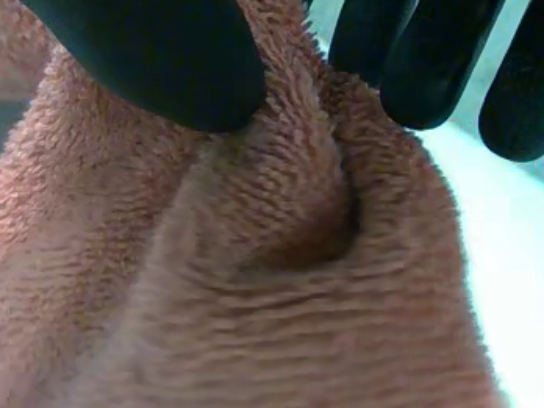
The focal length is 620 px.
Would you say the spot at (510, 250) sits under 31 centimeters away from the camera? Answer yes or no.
No.
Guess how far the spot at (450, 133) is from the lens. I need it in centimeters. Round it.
68 centimeters.
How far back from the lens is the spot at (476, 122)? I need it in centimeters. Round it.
69 centimeters.
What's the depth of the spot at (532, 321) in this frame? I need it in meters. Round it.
0.47 meters.
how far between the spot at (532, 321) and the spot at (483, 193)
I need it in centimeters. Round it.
17 centimeters.
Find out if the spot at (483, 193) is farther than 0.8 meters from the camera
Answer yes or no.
No.
